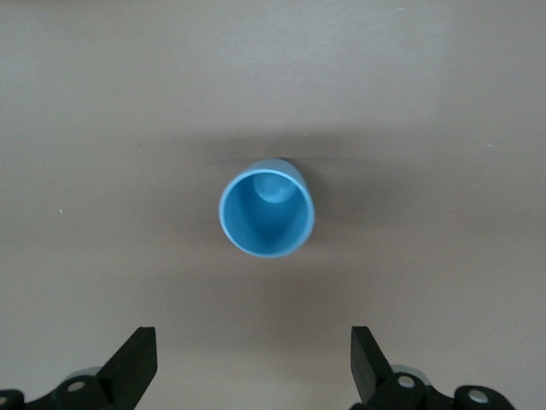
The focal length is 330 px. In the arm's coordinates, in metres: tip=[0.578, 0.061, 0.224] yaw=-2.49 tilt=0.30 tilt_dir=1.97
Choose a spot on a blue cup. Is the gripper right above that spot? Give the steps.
Blue cup: at (266, 211)
Where the gripper would land: (281, 189)
Offset right in the image ≈ -0.016 m
Offset up in the image ≈ -0.021 m
Image right, in the arm's axes = (cos(yaw), sin(yaw)) = (cos(-2.49), sin(-2.49)) = (-0.795, -0.606)
Image up, in the arm's axes = (-sin(yaw), cos(yaw)) = (0.606, -0.795)
Move = offset right × image right + offset up × image up = -0.016 × (-0.795, -0.606) + (-0.021) × (0.606, -0.795) = (0.000, 0.026) m
New position = tip + move = (0.578, 0.061) + (0.000, 0.026) = (0.578, 0.087) m
Length of the move = √(0.000² + 0.026²) = 0.026 m
Lined up (within 0.02 m)? 0.026 ≥ 0.02, so no
